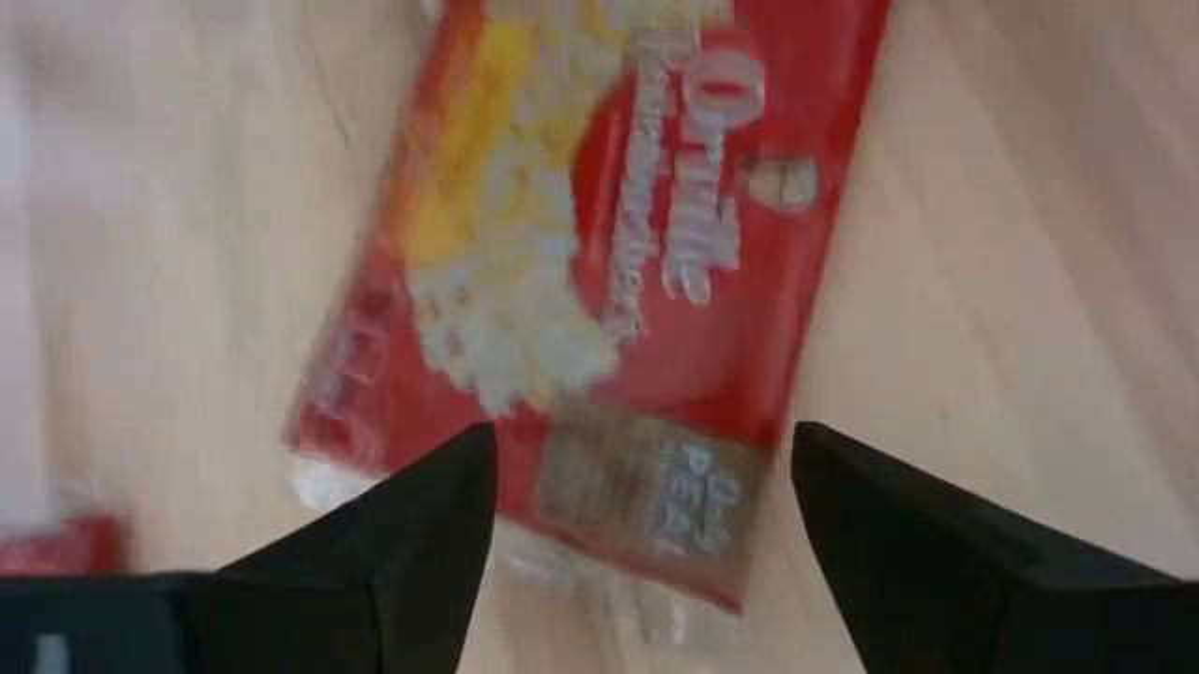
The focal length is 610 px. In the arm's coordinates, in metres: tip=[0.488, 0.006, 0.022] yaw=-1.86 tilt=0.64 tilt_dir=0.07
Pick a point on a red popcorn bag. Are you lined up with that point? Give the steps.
Red popcorn bag: at (576, 309)
Where the gripper would land if lowered straight down: (660, 446)
Gap right in the picture ≈ -0.017 m
Gap up in the picture ≈ 0.027 m
Picture right, in the arm's axes = (cos(yaw), sin(yaw)) = (cos(-1.86), sin(-1.86)) = (-0.285, -0.958)
Picture up, in the arm's axes = (-sin(yaw), cos(yaw)) = (0.958, -0.285)
Move = gap right × picture right + gap up × picture up = -0.017 × (-0.285, -0.958) + 0.027 × (0.958, -0.285) = (0.031, 0.009) m
New position = tip + move = (0.488, 0.006) + (0.031, 0.009) = (0.519, 0.015) m
Length of the move = √(0.031² + 0.009²) = 0.032 m
Lined up (within 0.02 m)? 0.032 ≥ 0.02, so no
